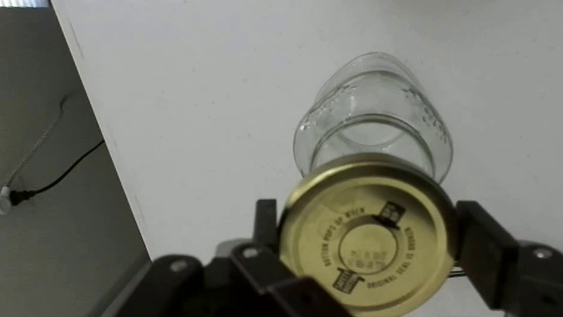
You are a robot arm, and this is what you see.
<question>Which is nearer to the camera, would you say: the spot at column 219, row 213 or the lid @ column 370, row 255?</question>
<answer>The lid @ column 370, row 255</answer>
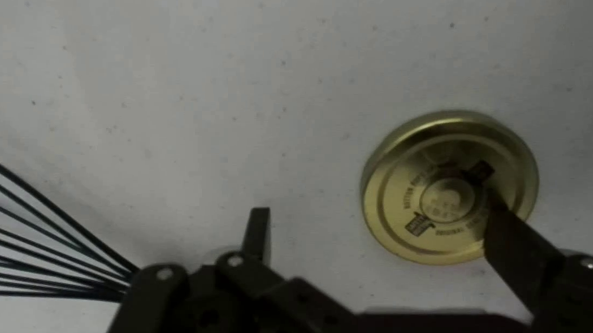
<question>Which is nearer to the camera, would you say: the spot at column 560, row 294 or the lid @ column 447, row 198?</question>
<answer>The spot at column 560, row 294</answer>
